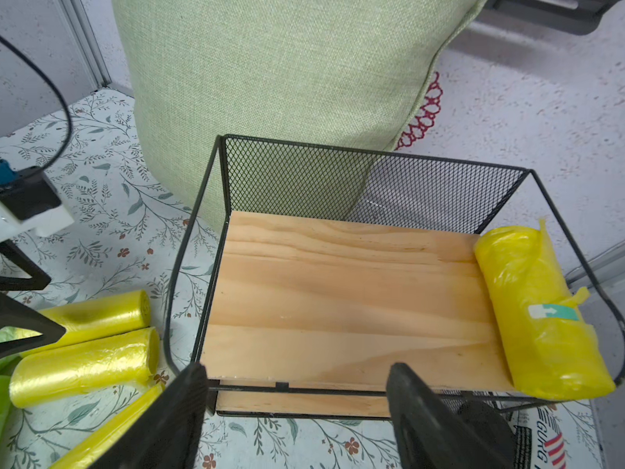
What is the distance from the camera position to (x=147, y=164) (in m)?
0.436

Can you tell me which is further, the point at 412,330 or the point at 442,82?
the point at 442,82

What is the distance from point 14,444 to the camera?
0.265m

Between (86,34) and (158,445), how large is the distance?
2.929 ft

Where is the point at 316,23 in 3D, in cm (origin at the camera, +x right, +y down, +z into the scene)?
(0.3, -16.6, 21.9)

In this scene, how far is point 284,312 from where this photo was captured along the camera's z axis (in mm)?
225

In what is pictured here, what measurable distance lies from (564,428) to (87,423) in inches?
23.68

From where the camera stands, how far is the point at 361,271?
26.1 centimetres

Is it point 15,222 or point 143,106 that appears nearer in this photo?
point 15,222

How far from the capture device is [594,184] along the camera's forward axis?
17.40 inches

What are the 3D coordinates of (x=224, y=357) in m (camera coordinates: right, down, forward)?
(-0.067, 0.087, 0.196)

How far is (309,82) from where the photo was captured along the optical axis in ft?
0.785

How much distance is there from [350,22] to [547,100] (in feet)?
1.160

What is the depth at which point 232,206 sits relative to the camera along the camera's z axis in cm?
28.0

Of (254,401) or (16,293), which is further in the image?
(16,293)

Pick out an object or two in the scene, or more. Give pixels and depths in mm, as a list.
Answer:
- yellow roll (525, 269): 237 mm
- printed card (545, 441): 329 mm
- teal sticker (554, 313): 209 mm

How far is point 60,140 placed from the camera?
1.692ft
